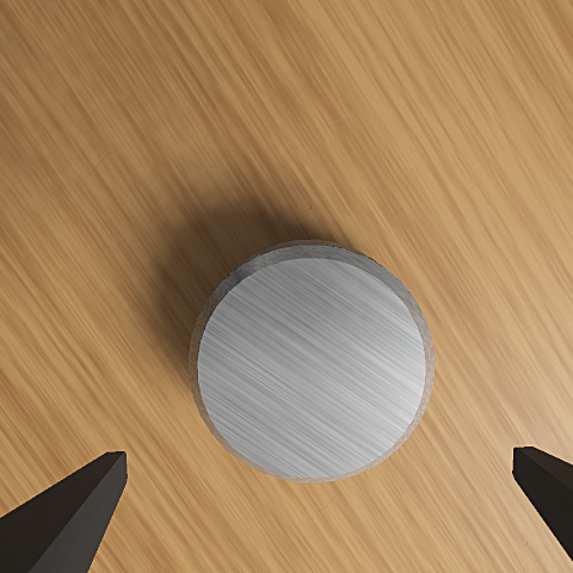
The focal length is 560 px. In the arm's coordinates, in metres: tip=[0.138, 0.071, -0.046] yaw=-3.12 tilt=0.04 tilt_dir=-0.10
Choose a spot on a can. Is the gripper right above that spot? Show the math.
Can: at (310, 362)
Going straight down, the gripper lands at: (313, 395)
Error right in the image ≈ -0.001 m
Error up in the image ≈ 0.012 m
Image right, in the arm's axes = (cos(yaw), sin(yaw)) = (cos(-3.12), sin(-3.12)) = (-1.000, -0.022)
Image up, in the arm's axes = (-sin(yaw), cos(yaw)) = (0.022, -1.000)
Move = error right · image right + error up · image up = -0.001 · (-1.000, -0.022) + 0.012 · (0.022, -1.000) = (0.001, -0.012) m
Goal = tip + move = (0.138, 0.071) + (0.001, -0.012) = (0.139, 0.059) m
Distance to move = √(0.001² + (-0.012)²) = 0.012 m
Lined up (within 0.02 m)? 0.012 < 0.02, so yes
